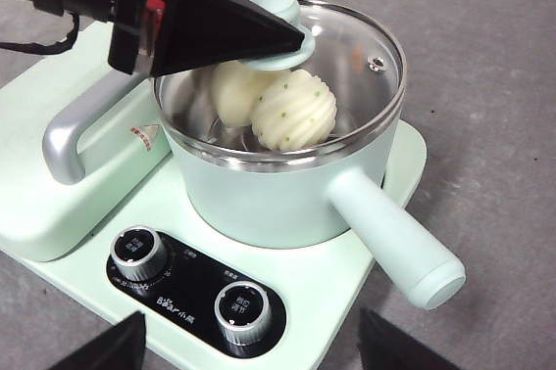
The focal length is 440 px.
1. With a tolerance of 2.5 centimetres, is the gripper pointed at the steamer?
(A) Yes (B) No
A
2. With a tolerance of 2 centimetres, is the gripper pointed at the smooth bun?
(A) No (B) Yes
A
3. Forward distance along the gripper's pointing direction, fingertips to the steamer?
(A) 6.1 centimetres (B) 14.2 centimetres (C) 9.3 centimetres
B
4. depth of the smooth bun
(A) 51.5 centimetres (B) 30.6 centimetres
B
